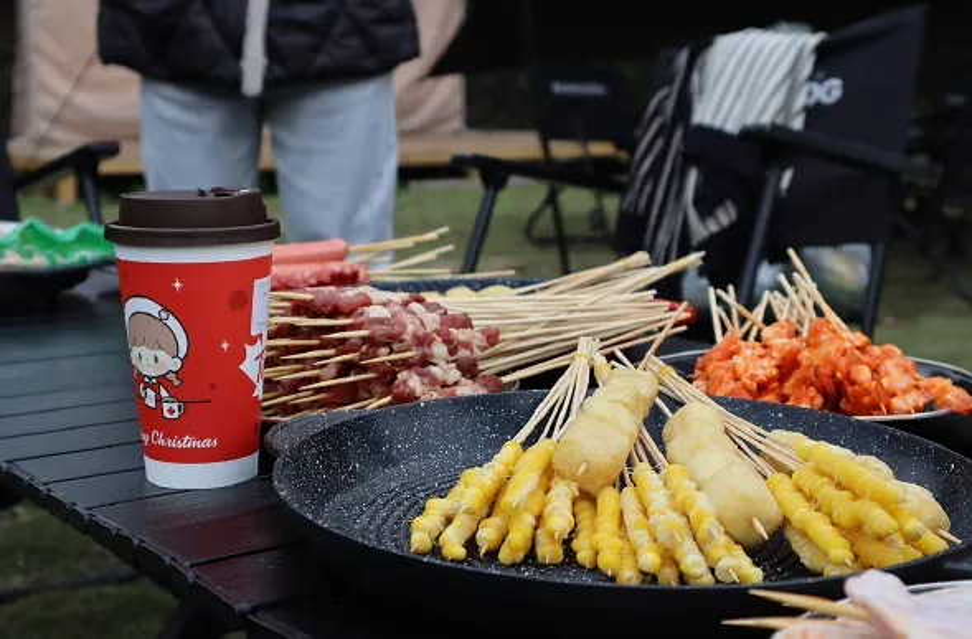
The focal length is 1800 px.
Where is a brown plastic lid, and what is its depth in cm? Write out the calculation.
Position in the image: (192, 218)
Edges: (104, 227), (276, 220)
Span in the image = √((276 - 104)² + (227 - 220)²) = 172 px
Actual span ≈ 9.0 cm
Distance = focal length × actual span / span in the image = 1800 × 9.0 / 172 = 94.2 cm
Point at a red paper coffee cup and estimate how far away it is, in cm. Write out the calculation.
Position in the image: (195, 329)
Edges: (192, 194), (202, 487)
Span in the image = √((202 - 192)² + (487 - 194)²) = 293 px
Actual span ≈ 15.6 cm
Distance = focal length × actual span / span in the image = 1800 × 15.6 / 293 = 95.8 cm
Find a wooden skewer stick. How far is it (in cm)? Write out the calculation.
Position in the image: (588, 273)
Edges: (517, 293), (649, 258)
Span in the image = √((649 - 517)² + (293 - 258)²) = 137 px
Actual span ≈ 10.1 cm
Distance = focal length × actual span / span in the image = 1800 × 10.1 / 137 = 132.7 cm
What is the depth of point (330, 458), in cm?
94.2
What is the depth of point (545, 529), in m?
0.831
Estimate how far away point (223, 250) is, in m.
0.945
